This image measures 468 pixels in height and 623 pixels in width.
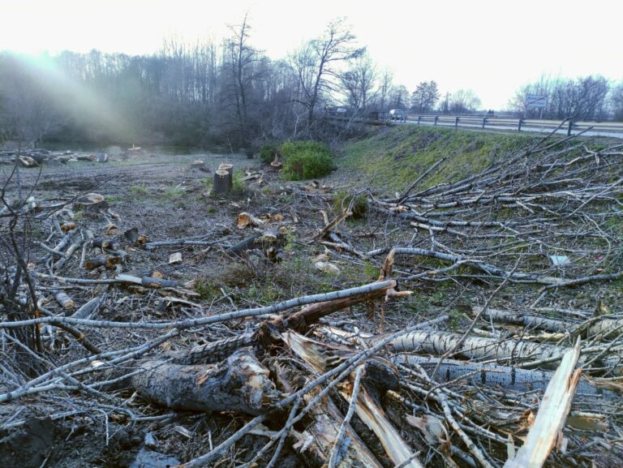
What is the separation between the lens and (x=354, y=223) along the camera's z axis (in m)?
10.2

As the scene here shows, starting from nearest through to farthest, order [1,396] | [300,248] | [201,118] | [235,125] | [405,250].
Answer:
[1,396] < [405,250] < [300,248] < [235,125] < [201,118]

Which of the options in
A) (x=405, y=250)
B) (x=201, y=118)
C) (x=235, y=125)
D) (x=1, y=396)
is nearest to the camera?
(x=1, y=396)

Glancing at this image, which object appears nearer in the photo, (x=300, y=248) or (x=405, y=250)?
(x=405, y=250)

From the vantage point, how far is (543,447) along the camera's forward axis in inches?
66.1

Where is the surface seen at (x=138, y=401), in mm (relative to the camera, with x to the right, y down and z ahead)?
(-1186, 1150, 2691)

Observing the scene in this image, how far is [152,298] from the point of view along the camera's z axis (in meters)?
5.44

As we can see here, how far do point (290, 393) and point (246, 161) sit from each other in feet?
82.8

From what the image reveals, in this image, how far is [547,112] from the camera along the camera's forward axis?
3269 centimetres

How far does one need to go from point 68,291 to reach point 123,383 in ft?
11.4

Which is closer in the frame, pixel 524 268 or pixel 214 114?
pixel 524 268

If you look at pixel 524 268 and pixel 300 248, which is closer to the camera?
pixel 524 268

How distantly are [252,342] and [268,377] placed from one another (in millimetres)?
354

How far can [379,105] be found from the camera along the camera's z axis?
147 feet

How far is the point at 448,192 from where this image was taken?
388 inches

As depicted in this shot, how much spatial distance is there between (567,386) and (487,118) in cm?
1917

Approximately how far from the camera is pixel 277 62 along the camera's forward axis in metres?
43.1

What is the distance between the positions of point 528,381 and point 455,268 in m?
3.68

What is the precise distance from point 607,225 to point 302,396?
7.46 metres

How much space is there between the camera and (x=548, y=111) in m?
32.9

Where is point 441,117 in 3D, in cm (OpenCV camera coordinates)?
(773, -693, 2331)

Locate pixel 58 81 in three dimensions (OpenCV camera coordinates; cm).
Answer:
(-2731, -1648, 4247)

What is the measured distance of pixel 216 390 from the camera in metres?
2.30
